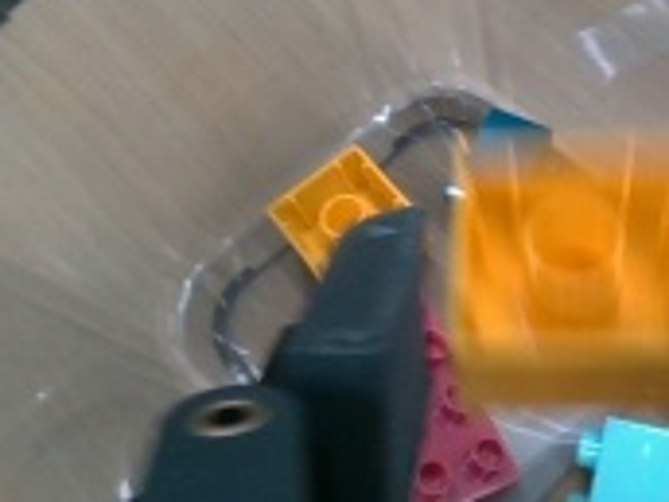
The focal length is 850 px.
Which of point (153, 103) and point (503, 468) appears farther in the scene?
point (153, 103)

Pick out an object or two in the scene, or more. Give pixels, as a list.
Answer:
- blurred orange plastic brick (573,270)

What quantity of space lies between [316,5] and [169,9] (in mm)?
42

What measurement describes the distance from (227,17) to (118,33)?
29 millimetres

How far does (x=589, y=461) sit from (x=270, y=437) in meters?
0.15

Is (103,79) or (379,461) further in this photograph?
(103,79)

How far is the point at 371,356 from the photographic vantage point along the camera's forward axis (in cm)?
7.2

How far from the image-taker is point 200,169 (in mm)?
252

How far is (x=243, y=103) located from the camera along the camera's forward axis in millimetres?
245

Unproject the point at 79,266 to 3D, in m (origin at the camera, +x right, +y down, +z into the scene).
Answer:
(-0.065, 0.004, 0.241)

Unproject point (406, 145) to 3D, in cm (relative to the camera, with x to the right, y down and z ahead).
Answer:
(2.3, -3.3, 26.6)

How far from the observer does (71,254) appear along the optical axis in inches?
9.36

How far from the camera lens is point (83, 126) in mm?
219

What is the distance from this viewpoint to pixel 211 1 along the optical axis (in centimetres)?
21.8

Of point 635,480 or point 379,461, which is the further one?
point 635,480

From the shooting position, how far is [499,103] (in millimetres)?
260

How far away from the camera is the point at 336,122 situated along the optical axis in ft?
0.88

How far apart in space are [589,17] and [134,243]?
141 mm
